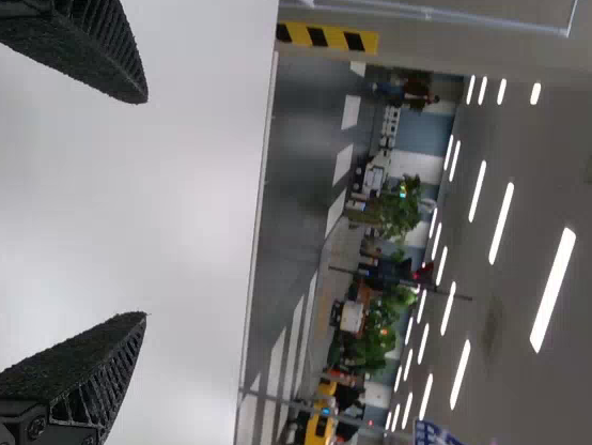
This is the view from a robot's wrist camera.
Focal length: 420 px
### Roughly how far is the point at 515,89 from the point at 507,374 in the actual scene (metres)? No need to be exact.
The Euclidean distance from the point at 515,89 to the point at 507,374 measures 4.5 m.

### Okay, the point at 403,119 versus the point at 466,39: which one's closer to the camera?
Depth-wise, of the point at 403,119 and the point at 466,39, the nearer is the point at 466,39.

### is the point at 302,85 closer than 2 m to the camera
Reply YES or NO.
NO

### What distance is the point at 515,89 from the camera at (metres)? No need to be exact.
The point at 515,89 appears at a camera distance of 6.6 m.

### Using depth, how far is the point at 466,39 from the point at 302,85 (metres)? No need to be exact.
The straight-line distance between the point at 466,39 and the point at 302,85 is 2.2 m.

### Need the closer of the point at 200,305 and the point at 507,374 to the camera.
Of the point at 200,305 and the point at 507,374, the lower depth value goes to the point at 200,305.

### Length of the straight line joining the point at 582,302 and the point at 200,305 (metres)? No need to be exact.
Taking depth into account, the point at 582,302 and the point at 200,305 are 3.8 m apart.

### Find the depth of the point at 582,302. I need it in metres. No need to be exact.
The range from the camera to the point at 582,302 is 3.4 m.

